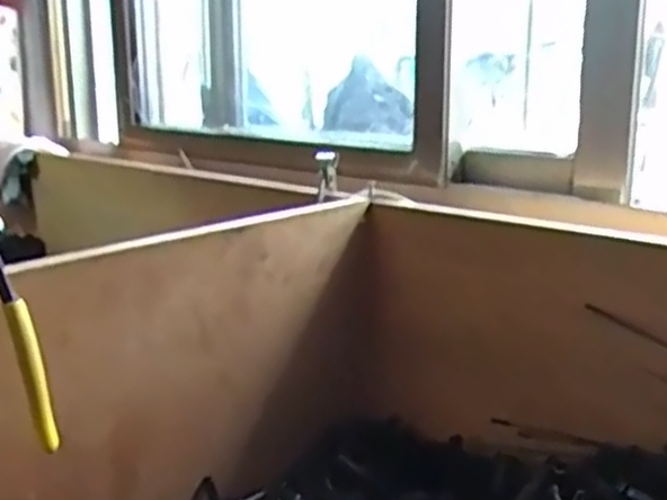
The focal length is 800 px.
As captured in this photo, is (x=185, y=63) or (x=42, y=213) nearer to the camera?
(x=42, y=213)

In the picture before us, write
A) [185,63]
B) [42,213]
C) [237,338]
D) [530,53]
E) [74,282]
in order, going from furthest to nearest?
1. [185,63]
2. [42,213]
3. [530,53]
4. [237,338]
5. [74,282]

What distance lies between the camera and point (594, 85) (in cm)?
83.3

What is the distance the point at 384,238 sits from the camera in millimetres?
844

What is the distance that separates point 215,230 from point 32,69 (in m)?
0.95

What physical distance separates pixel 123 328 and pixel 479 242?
0.37 meters

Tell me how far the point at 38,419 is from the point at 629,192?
2.044 feet

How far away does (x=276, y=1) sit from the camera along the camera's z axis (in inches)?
48.60

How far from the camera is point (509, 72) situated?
96.0cm

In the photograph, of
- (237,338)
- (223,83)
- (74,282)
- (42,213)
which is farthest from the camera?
(42,213)

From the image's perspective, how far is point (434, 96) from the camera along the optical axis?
92.4 cm

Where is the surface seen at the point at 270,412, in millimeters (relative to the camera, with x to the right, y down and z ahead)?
(-63, 164, 801)

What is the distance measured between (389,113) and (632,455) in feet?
1.72

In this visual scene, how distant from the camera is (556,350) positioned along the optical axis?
758 mm

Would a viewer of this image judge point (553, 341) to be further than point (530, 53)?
No

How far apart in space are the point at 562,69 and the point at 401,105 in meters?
0.21

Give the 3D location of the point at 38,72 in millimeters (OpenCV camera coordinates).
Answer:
(-550, -331, 1501)

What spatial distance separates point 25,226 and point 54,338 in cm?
94.2

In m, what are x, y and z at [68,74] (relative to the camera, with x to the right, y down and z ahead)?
(-0.509, -0.336, 1.541)

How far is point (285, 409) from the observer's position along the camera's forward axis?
0.81 meters

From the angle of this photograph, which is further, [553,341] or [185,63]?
[185,63]

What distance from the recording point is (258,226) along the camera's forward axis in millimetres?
743

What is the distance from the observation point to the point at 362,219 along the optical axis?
849 millimetres
